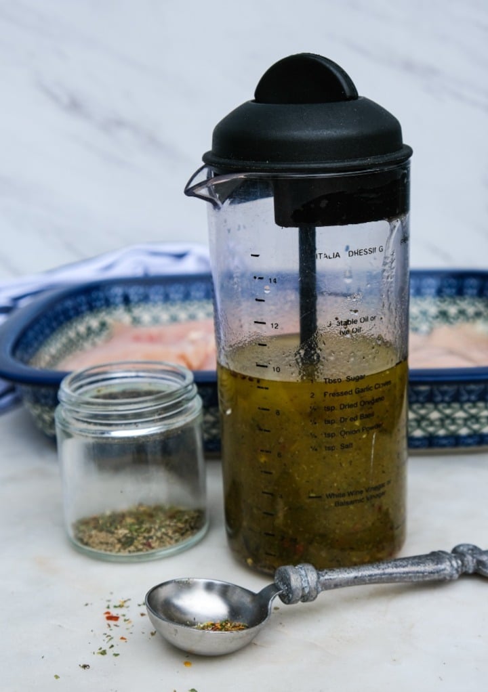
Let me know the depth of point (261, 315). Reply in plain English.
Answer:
Around 615 millimetres.
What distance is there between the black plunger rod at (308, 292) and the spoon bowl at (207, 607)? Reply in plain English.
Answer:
About 136 millimetres.
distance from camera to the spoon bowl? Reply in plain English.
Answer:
Roughly 616 millimetres.
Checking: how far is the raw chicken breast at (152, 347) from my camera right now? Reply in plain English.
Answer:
Roughly 872 millimetres.
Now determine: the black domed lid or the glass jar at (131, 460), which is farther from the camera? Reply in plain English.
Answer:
The farther one is the glass jar.
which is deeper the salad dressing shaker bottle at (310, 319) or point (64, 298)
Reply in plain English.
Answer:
Point (64, 298) is the more distant one.
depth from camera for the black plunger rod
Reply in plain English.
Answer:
Close to 608 millimetres.
